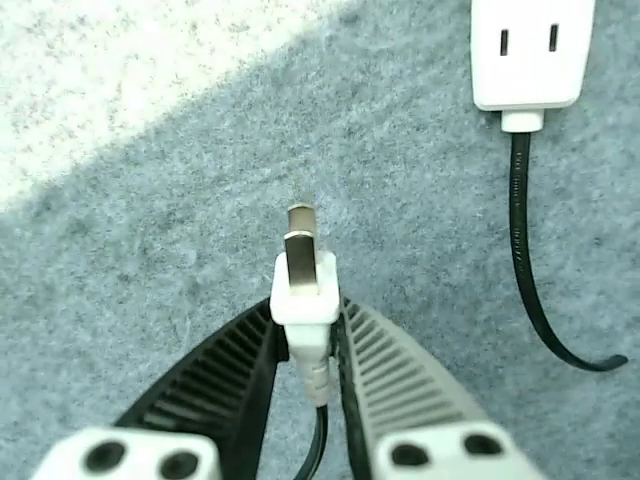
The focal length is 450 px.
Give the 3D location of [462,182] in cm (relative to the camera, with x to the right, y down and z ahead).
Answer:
(4.9, -2.0, 15.7)

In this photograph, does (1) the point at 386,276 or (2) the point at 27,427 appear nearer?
(1) the point at 386,276

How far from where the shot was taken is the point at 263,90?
0.147 m

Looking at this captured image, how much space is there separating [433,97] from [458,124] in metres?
0.012

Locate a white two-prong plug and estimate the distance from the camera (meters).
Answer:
[302, 289], 0.106 meters

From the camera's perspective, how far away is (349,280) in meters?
0.172

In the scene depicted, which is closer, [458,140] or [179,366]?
[179,366]

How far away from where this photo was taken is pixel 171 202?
0.531ft

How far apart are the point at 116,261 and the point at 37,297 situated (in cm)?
3.8

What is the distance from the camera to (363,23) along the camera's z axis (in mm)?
139

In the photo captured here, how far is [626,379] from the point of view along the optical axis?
18.7cm

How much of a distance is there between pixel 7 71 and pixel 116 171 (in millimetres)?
45

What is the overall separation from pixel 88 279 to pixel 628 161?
199mm

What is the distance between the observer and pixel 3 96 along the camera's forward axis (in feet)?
0.491

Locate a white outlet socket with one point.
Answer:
[530, 49]

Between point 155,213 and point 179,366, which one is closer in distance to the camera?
point 179,366

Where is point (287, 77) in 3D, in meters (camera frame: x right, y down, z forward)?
(-0.010, -0.052, 0.145)

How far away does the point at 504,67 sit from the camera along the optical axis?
0.124m

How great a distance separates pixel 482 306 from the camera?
0.175 meters
